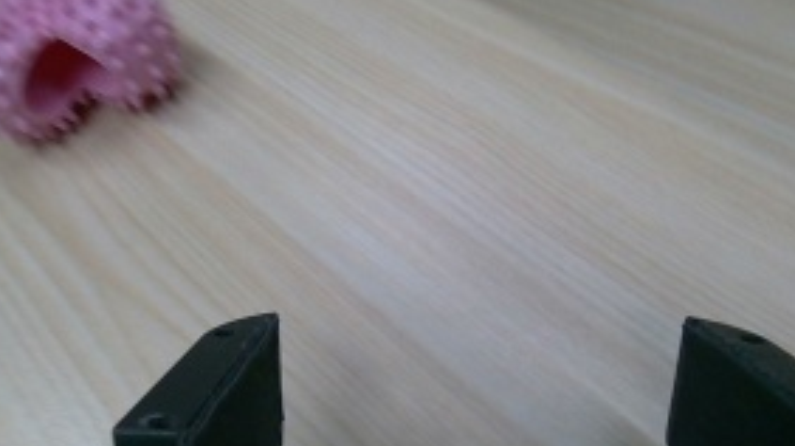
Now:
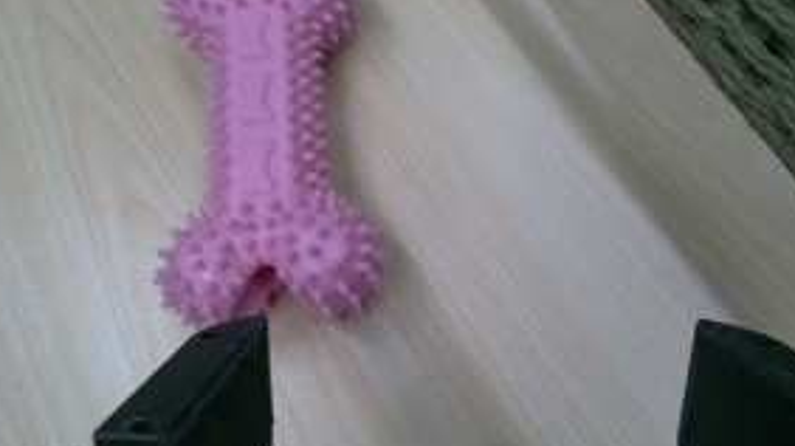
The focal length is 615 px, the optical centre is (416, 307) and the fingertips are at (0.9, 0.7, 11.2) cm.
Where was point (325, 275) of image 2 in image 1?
[120, 43]
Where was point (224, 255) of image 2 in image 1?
[0, 27]
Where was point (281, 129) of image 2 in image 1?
out of view
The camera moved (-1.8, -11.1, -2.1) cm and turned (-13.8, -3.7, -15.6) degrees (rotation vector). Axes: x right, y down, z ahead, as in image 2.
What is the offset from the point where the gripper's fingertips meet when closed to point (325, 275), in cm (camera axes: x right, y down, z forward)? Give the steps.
Same point in image 1: (120, 43)
Lens distortion: small
With the camera's turn undone = (120, 43) rotated by (13.8, 3.7, 15.6) degrees = (237, -224)
Disparity in y = -224 - 275 = -499 px
Pixels from centre = -224 - 307 = -531 px
Depth = (focal length × move down - pixels from centre × move ahead) / disparity = (615 × (-11.1) - (-531) × (-2.1)) / (-499) = (-6826.5 - 1115.1) / (-499) = -7941.6 / (-499) = 15.9 cm
Right of the camera = (x - centre x) × depth / focal length = (325 - 416) × 15.9 / 615 = -2.4 cm
Down from the camera = (y - centre y) × depth / focal length = (275 - 307) × 15.9 / 615 = -0.8 cm
Offset = (right, down, depth) - fingertips = (-2.4, -0.8, 15.9) - (0.9, 0.7, 11.2) = (-3.3, -1.5, 4.7) cm
Would the fingertips close on that exact spot? no
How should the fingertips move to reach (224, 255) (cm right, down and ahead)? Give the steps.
Same point in image 1: (0, 27)
Lens distortion: small
With the camera's turn undone = (0, 27) rotated by (13.8, 3.7, 15.6) degrees = (110, -279)
Disparity in y = -279 - 255 = -534 px
Pixels from centre = -279 - 307 = -586 px
Depth = (focal length × move down - pixels from centre × move ahead) / disparity = (615 × (-11.1) - (-586) × (-2.1)) / (-534) = (-6826.5 - 1230.6) / (-534) = -8057.1 / (-534) = 15.1 cm
Right of the camera = (x - centre x) × depth / focal length = (224 - 416) × 15.1 / 615 = -4.7 cm
Down from the camera = (y - centre y) × depth / focal length = (255 - 307) × 15.1 / 615 = -1.3 cm
Offset = (right, down, depth) - fingertips = (-4.7, -1.3, 15.1) - (0.9, 0.7, 11.2) = (-5.6, -2.0, 3.9) cm
Would the fingertips close on that exact spot? no
